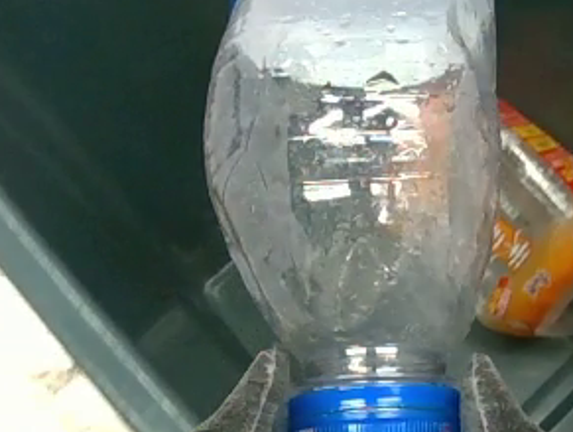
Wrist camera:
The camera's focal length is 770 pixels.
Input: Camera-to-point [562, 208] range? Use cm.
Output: 41.3 cm
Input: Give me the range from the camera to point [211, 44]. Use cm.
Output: 41.2 cm
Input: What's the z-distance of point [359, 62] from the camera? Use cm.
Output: 13.6 cm
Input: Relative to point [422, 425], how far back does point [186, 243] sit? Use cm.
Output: 37.6 cm
